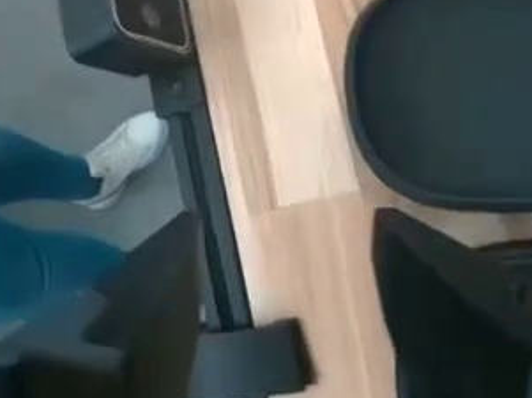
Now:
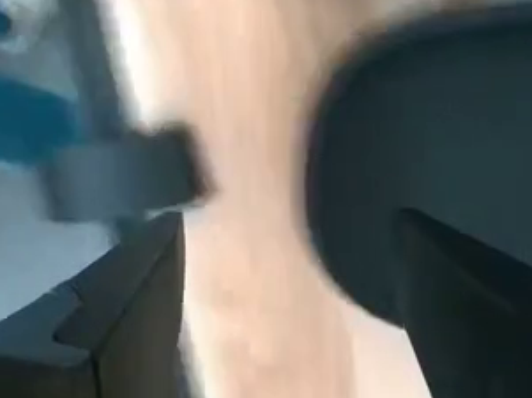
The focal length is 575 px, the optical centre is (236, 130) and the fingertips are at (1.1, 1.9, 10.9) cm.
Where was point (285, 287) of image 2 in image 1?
out of view
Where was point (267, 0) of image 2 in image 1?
[362, 226]
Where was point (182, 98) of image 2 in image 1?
[295, 300]
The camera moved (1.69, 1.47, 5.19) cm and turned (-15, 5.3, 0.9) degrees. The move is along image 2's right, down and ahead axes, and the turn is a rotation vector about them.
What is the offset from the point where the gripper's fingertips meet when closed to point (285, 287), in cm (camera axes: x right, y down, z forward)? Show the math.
Match in image 1: out of view, so can't triangulate
Depth by eye ≈ 16.8 cm
Right of the camera = (x − centre x) × depth / focal length = (285 − 236) × 16.8 / 575 = 1.4 cm
Down from the camera = (y − centre y) × depth / focal length = (287 − 130) × 16.8 / 575 = 4.6 cm
From the fingertips = (right, down, depth) − fingertips = (1.4, 4.6, 16.8) − (1.1, 1.9, 10.9) = (0.3, 2.7, 5.9) cm
Between the fingers? no
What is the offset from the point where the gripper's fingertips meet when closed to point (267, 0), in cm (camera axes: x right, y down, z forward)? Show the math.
Match in image 1: (362, 226)
Lens distortion: small
Without the rotation = (362, 226) rotated by (15, -5.3, -0.9) degrees = (306, 72)
Disparity in y = 72 − 0 = 72 px
Pixels from centre = 72 − 130 = -58 px
Depth = (focal length × move down − pixels from centre × move ahead) / disparity = (575 × 1.47 − (-58) × 5.19) / 72 = (845.25 − (-301.02)) / 72 = 1146.27 / 72 = 15.9 cm
Right of the camera = (x − centre x) × depth / focal length = (267 − 236) × 15.9 / 575 = 0.9 cm
Down from the camera = (y − centre y) × depth / focal length = (0 − 130) × 15.9 / 575 = -3.6 cm
From the fingertips = (right, down, depth) − fingertips = (0.9, -3.6, 15.9) − (1.1, 1.9, 10.9) = (-0.2, -5.5, 5.0) cm
Between the fingers? no
